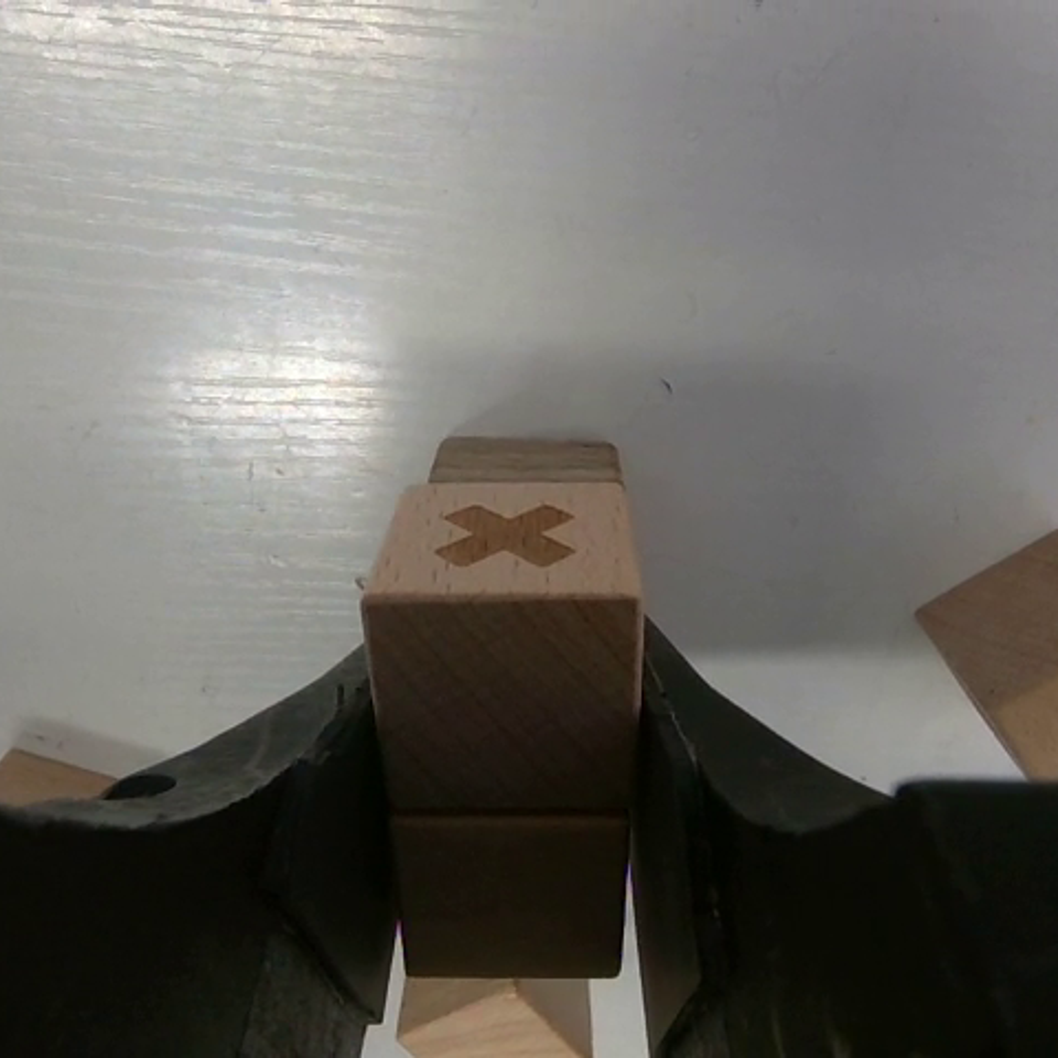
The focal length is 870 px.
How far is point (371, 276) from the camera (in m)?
0.134
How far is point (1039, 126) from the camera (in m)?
0.124
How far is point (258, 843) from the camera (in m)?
0.067
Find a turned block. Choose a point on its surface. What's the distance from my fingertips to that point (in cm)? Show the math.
Where the fingertips would meet: at (522, 631), depth ≈ 14.9 cm
Turned block: at (450, 1019), depth ≈ 16.9 cm
Forward = object depth - fingertip depth = 16.9 - 14.9 = 2.0 cm
Right of the fingertips ≈ -1.5 cm
Down from the fingertips ≈ 7.9 cm
Straight-line distance = sqrt(forward^2 + right^2 + down^2) = sqrt(2.0^2 + (-1.5)^2 + 7.9^2) = 8.3 cm
